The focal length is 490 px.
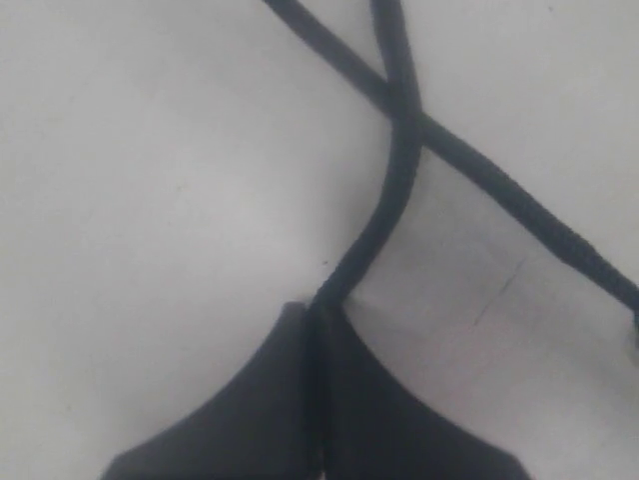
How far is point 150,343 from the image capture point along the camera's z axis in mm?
124

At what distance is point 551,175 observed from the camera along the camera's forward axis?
0.11 metres

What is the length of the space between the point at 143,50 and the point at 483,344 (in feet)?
0.36

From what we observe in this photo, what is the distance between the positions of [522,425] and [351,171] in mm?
70

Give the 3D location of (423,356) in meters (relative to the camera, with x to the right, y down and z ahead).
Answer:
(0.025, 0.032, 0.115)

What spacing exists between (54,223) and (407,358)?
95mm

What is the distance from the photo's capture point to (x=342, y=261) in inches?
4.61

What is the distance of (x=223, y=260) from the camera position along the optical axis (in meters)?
0.12

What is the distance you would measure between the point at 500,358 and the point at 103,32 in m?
0.12

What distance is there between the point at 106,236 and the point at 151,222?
0.49 inches

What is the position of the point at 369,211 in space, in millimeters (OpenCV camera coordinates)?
(12, -2, 116)

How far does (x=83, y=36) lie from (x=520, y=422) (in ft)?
0.46

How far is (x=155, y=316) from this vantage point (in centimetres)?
12.4

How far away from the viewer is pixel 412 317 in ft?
0.38

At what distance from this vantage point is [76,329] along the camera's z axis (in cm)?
12.7

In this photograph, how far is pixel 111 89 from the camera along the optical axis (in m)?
0.12

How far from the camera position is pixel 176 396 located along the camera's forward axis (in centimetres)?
12.3

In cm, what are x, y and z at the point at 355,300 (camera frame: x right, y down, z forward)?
(0.9, 2.0, 11.8)
